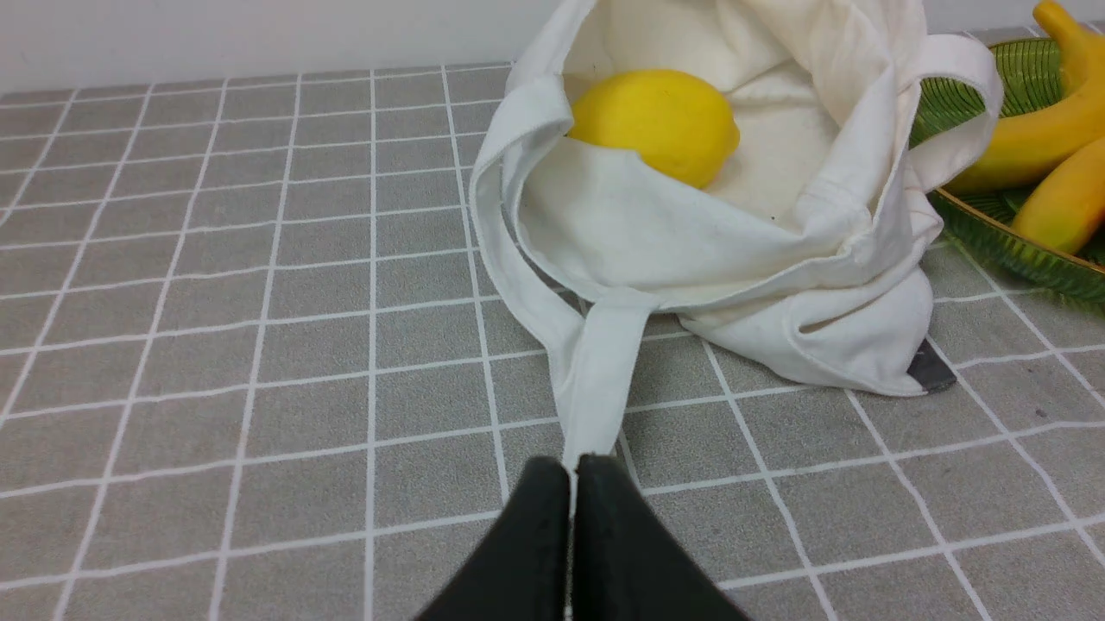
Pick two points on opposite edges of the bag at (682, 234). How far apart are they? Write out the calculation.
Real size: about 19.5 cm
Edge pixels: (477, 234), (937, 234)
Size in the image = 937 - 477 = 460 px
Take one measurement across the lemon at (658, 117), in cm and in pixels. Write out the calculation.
Real size: about 7.8 cm
Edge pixels: (589, 89), (735, 148)
Size in the image = sqrt((735 - 589)^2 + (148 - 89)^2) = 157 px
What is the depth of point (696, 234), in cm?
30.8
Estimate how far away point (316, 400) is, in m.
0.306
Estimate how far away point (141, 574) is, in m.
0.250
